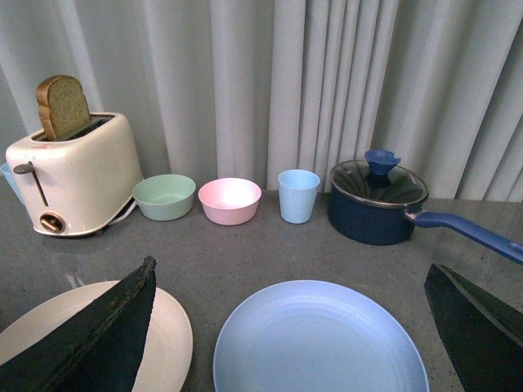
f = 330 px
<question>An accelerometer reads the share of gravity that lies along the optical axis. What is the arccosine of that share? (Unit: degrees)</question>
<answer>roughly 59°</answer>
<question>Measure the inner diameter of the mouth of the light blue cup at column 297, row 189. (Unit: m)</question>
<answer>roughly 0.071 metres</answer>
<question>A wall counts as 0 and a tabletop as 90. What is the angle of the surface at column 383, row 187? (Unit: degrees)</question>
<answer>roughly 88°</answer>
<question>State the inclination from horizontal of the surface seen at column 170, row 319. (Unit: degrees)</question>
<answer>roughly 33°</answer>
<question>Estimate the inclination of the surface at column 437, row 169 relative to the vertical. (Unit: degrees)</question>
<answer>roughly 1°</answer>
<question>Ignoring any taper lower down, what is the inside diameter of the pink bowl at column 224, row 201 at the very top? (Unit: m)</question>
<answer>roughly 0.108 metres</answer>
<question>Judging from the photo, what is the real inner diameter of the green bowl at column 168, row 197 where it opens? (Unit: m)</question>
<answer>roughly 0.110 metres</answer>
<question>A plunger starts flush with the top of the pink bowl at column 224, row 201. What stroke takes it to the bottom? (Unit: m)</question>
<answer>roughly 0.038 metres</answer>
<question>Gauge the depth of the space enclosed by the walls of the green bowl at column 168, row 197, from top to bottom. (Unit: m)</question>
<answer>roughly 0.035 metres</answer>
